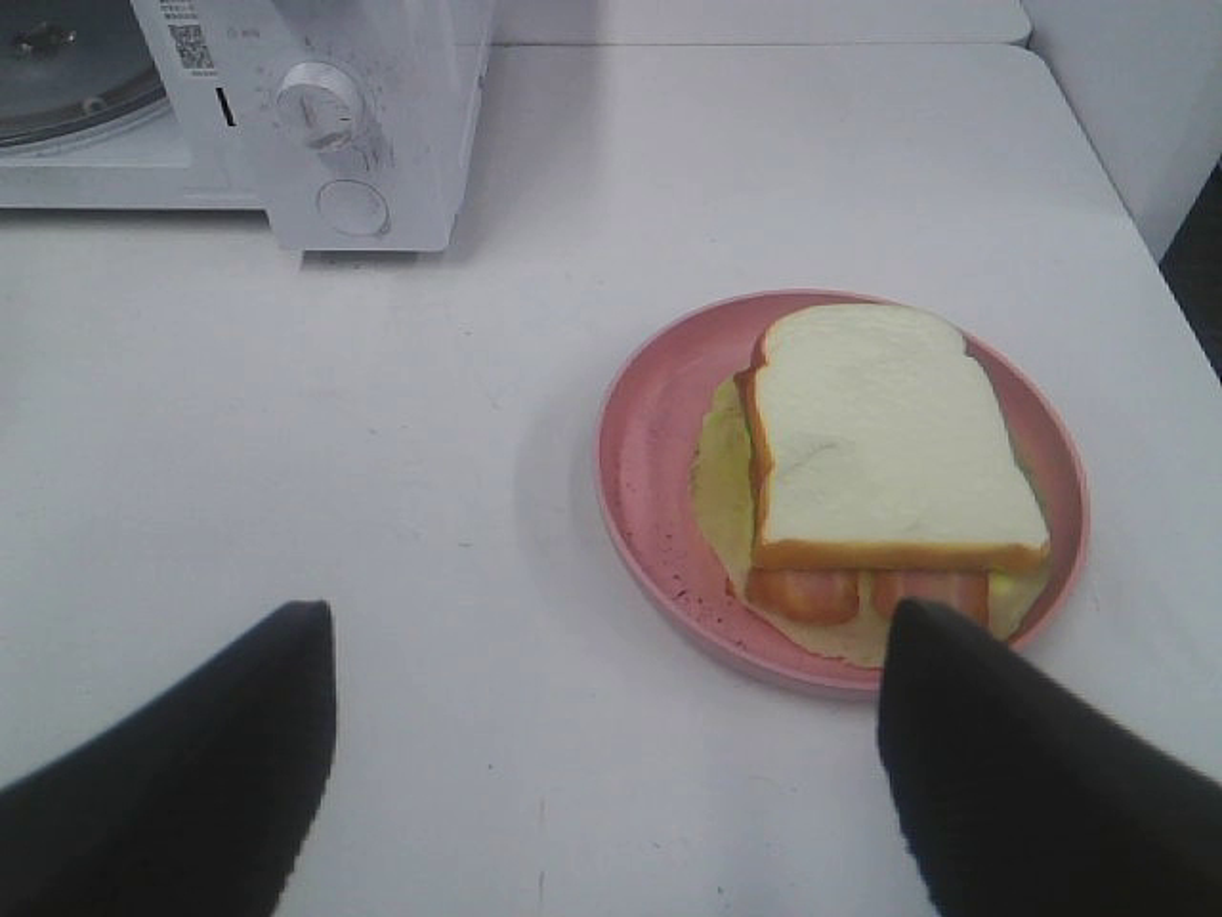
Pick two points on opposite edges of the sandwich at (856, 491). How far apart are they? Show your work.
Actual size ≈ 12.9 cm
Opposite edges: (714, 549), (1008, 430)
Apparent size = sqrt((1008 - 714)^2 + (549 - 430)^2) = 317 px
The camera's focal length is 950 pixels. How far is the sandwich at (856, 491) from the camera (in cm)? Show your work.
Distance = focal length * actual size / apparent size = 950 * 12.9 / 317 = 38.7 cm
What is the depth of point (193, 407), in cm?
47.4
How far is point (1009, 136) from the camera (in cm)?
62.2
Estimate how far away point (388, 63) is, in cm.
43.5
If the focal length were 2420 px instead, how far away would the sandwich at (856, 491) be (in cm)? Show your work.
Distance = focal length * actual size / apparent size = 2420 * 12.9 / 317 = 98.5 cm
